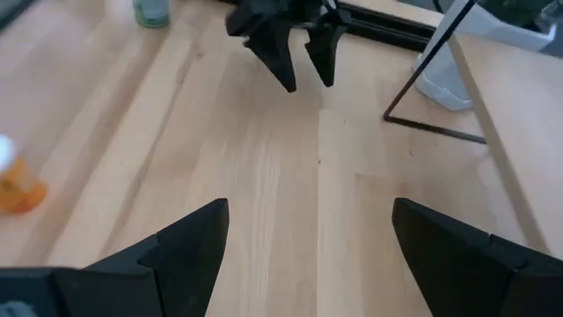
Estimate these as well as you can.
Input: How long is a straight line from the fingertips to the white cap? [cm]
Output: ~24.9 centimetres
